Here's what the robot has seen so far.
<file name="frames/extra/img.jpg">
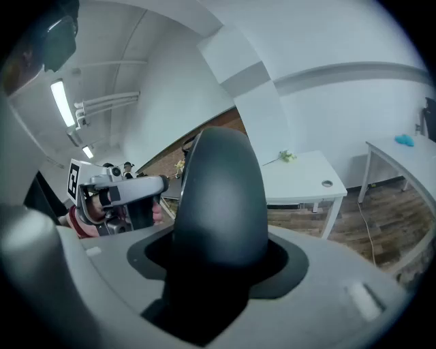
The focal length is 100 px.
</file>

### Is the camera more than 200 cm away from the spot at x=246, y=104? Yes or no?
no

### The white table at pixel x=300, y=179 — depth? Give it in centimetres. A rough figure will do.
55 cm

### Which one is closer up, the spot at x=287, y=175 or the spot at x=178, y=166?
the spot at x=287, y=175

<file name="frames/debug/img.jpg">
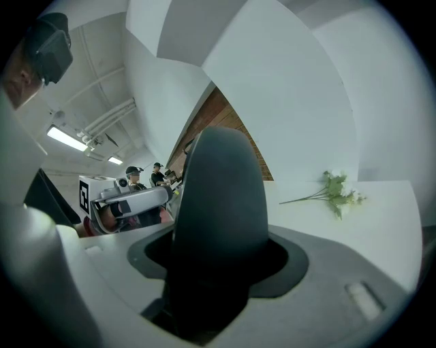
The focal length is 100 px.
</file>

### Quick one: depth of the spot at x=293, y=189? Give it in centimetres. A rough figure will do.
39 cm

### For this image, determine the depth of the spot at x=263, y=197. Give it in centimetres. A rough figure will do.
8 cm

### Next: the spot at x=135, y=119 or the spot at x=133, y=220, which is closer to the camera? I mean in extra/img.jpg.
the spot at x=133, y=220

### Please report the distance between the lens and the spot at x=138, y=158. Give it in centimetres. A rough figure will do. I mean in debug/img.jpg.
365 cm

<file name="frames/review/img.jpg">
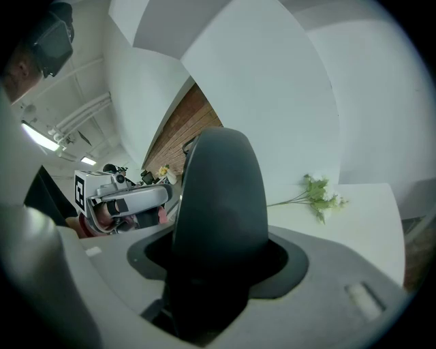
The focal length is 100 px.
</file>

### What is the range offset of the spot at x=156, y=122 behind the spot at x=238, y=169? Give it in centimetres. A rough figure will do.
66 cm

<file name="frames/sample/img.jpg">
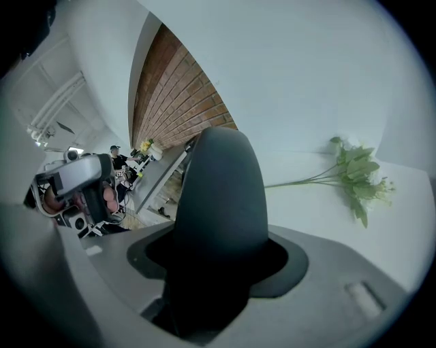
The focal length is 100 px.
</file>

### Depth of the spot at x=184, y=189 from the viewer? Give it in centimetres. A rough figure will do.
7 cm

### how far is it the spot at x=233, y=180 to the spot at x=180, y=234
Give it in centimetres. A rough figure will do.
6 cm

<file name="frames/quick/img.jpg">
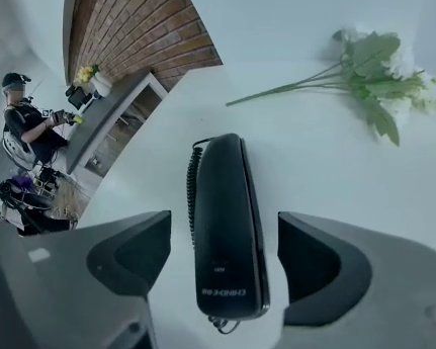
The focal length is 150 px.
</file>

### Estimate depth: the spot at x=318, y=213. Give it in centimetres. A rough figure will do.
16 cm

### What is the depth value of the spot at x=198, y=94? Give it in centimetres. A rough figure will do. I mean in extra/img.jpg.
101 cm

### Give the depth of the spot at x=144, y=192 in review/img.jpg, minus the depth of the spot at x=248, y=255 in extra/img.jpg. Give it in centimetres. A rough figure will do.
5 cm

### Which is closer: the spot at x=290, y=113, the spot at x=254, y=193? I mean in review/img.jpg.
the spot at x=254, y=193

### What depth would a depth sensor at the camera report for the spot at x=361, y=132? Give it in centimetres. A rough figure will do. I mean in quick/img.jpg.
16 cm

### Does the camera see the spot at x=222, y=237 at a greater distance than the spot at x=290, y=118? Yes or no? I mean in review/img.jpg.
no

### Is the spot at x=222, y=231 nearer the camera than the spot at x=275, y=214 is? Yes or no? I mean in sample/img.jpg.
yes

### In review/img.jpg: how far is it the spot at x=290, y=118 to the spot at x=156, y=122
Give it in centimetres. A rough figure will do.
94 cm

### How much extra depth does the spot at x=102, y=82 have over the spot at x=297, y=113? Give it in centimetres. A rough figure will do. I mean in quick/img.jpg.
67 cm

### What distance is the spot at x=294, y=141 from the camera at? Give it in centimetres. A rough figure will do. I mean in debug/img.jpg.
31 cm

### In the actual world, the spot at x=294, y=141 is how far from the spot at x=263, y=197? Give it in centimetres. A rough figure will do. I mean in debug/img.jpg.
36 cm

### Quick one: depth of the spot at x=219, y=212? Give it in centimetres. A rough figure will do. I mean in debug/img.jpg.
7 cm

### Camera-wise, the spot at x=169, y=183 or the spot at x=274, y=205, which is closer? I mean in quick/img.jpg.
the spot at x=274, y=205

